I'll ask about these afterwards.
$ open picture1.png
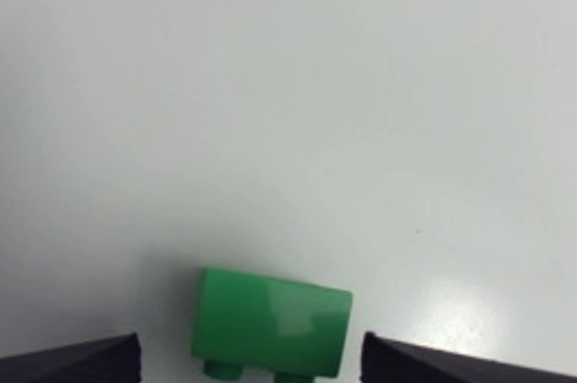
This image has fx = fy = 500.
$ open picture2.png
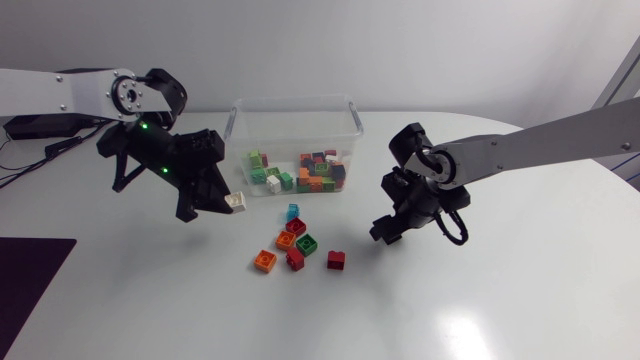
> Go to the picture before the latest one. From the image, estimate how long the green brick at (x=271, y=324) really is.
End to end, the green brick at (x=271, y=324) spans about 3.2 centimeters.
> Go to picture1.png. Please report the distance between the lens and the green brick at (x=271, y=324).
The estimated depth of the green brick at (x=271, y=324) from the camera is 10.1 centimeters.
